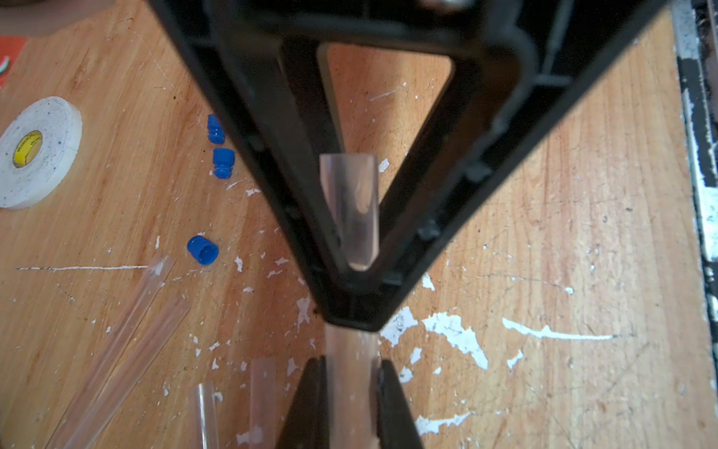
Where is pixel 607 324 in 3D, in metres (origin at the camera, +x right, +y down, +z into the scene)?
(0.126, 0.047, 0.164)

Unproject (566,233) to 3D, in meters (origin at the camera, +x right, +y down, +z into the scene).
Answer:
(0.117, 0.004, 0.178)

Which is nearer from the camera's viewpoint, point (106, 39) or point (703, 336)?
point (703, 336)

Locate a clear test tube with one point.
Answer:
(349, 394)

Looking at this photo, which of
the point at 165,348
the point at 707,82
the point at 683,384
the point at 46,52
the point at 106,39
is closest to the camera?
the point at 683,384

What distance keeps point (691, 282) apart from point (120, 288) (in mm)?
375

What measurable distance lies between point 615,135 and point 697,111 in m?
0.042

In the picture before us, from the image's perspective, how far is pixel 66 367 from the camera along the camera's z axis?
0.848ft

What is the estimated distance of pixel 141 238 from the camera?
0.268 metres

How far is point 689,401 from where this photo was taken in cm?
14.9

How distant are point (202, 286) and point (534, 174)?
0.239 metres

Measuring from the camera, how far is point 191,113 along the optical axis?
0.288m

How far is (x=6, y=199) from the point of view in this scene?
325 mm

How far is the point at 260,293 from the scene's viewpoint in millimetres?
223

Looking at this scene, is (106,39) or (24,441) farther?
(106,39)

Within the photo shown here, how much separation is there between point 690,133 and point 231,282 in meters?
0.296

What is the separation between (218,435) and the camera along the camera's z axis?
0.209 metres

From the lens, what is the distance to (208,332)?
228 millimetres
